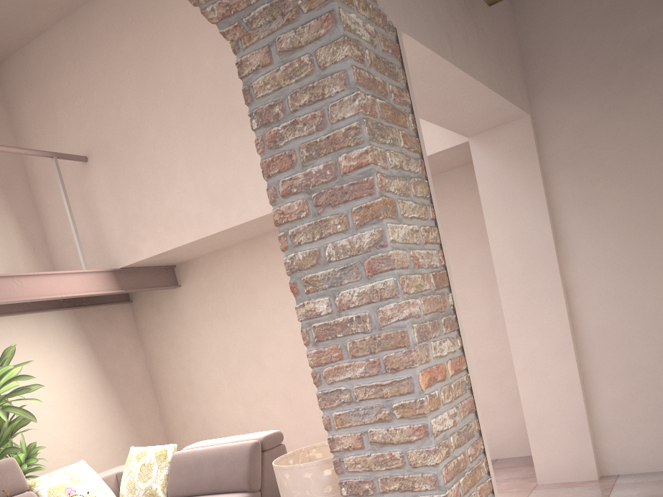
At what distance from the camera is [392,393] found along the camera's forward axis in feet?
6.65

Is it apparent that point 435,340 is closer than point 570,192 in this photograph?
Yes

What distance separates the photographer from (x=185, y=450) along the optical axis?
4.54 meters

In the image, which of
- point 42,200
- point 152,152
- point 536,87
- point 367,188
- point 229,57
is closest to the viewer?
point 367,188

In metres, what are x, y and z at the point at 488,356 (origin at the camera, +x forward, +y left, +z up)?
(4.93, -1.21, -0.81)

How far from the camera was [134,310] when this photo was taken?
22.4ft

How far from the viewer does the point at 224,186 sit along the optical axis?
531cm

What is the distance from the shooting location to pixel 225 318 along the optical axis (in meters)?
6.24

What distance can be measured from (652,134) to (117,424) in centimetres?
513

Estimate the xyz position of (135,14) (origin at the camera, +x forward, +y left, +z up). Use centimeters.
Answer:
(570, 150, 173)

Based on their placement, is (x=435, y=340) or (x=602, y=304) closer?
(x=435, y=340)

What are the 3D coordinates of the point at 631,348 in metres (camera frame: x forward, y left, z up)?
(3.79, -1.79, -0.58)

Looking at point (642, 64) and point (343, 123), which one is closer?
point (343, 123)

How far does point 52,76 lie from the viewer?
6.22 m

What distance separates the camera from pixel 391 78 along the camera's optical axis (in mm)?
2356

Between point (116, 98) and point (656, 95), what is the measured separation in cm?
409

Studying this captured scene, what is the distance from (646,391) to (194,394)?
4.31 meters

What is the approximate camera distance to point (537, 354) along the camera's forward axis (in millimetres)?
3998

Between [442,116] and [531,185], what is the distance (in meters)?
0.77

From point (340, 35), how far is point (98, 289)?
422cm

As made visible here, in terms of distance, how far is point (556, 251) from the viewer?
3.98m

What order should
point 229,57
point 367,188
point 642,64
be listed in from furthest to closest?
point 229,57
point 642,64
point 367,188

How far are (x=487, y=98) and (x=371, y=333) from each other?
6.19 feet
